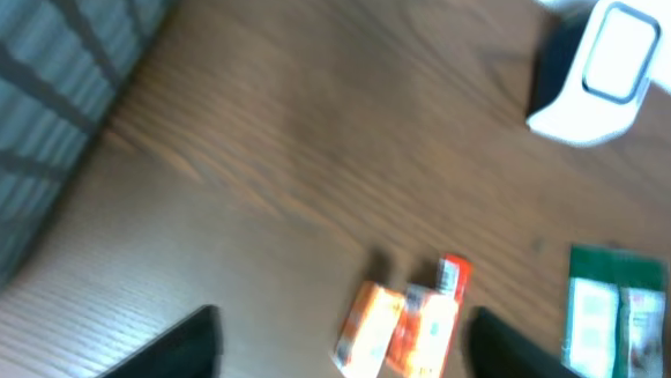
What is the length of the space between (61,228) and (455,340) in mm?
360

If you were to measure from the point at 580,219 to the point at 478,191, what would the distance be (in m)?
0.138

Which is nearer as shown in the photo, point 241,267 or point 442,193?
point 241,267

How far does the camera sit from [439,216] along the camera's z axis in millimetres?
375

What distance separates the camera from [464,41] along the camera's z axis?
0.402m

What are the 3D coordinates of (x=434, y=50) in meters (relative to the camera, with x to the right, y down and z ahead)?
(0.104, -0.145, 0.391)

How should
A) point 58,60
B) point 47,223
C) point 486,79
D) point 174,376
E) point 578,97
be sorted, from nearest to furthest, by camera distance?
point 174,376
point 58,60
point 47,223
point 578,97
point 486,79

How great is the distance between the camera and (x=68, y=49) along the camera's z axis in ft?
0.580

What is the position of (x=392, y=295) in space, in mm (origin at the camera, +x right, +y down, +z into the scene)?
(45, 85, 300)

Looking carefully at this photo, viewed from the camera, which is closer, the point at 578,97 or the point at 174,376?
the point at 174,376

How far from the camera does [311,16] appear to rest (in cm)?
35.9

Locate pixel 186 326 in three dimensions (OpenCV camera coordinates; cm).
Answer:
(-3.1, 2.9, 7.9)

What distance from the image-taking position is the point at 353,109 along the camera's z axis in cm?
36.1

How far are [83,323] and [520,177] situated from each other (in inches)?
16.85

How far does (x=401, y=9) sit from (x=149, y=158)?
28.2 cm

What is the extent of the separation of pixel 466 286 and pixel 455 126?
163 millimetres

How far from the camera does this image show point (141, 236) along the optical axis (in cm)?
30.3

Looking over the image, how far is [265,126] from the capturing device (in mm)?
337

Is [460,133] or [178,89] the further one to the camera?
[460,133]

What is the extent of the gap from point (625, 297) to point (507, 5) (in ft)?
1.179

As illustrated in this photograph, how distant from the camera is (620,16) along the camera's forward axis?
0.348 m

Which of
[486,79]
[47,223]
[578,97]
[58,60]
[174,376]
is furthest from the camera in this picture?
[486,79]

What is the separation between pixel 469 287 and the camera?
14.81 inches
